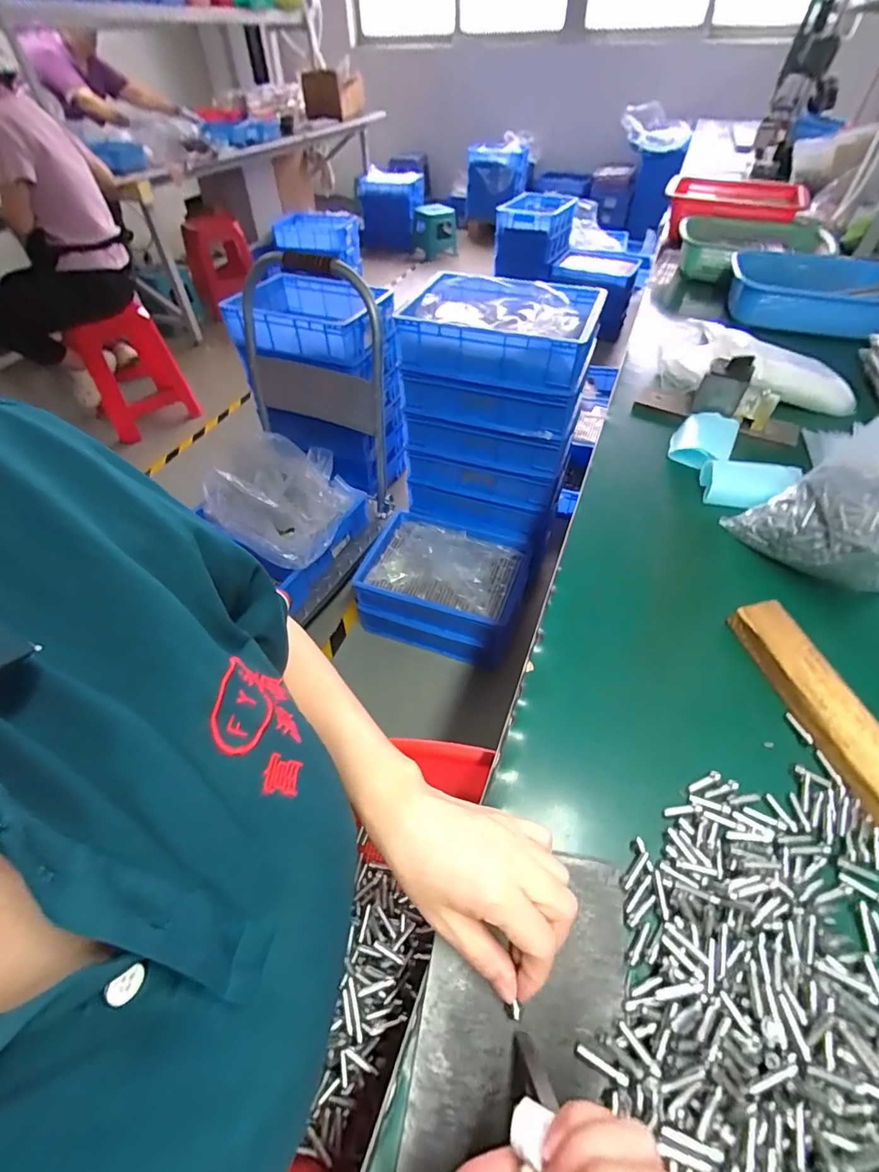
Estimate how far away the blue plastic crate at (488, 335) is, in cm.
107.1
